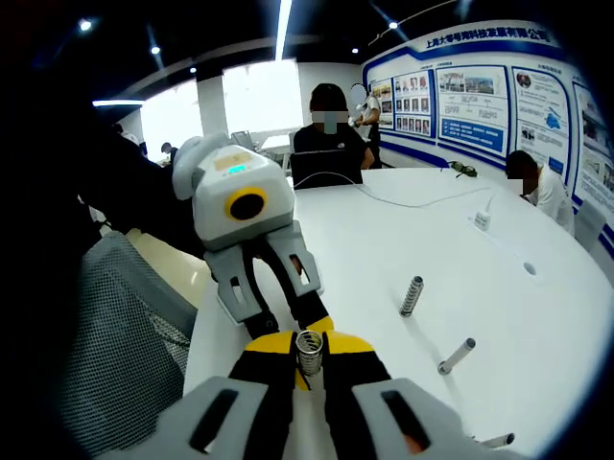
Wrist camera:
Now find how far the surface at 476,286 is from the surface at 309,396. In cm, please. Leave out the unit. 27.8
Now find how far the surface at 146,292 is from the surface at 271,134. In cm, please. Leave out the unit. 466.7
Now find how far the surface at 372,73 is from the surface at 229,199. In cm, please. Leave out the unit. 485.6
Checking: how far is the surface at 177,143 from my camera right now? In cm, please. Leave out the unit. 368.8
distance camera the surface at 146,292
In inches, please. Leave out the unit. 7.4
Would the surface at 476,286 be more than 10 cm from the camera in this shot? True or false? True.
